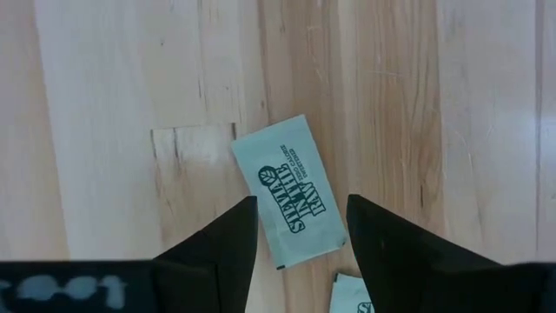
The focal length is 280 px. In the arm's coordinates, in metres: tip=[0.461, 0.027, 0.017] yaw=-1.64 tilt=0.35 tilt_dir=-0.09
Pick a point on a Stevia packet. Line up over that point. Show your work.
Stevia packet: pixel (288, 191)
Going straight down, the gripper lands at: (302, 201)
Offset right in the image ≈ -0.006 m
Offset up in the image ≈ 0.005 m
Image right, in the arm's axes = (cos(yaw), sin(yaw)) = (cos(-1.64), sin(-1.64)) = (-0.069, -0.998)
Image up, in the arm's axes = (-sin(yaw), cos(yaw)) = (0.998, -0.069)
Move = offset right × image right + offset up × image up = -0.006 × (-0.069, -0.998) + 0.005 × (0.998, -0.069) = (0.005, 0.006) m
Goal = tip + move = (0.461, 0.027) + (0.005, 0.006) = (0.466, 0.033) m
Distance to move = √(0.005² + 0.006²) = 0.008 m
Lined up before the move (within 0.02 m)? 0.008 < 0.02, so yes
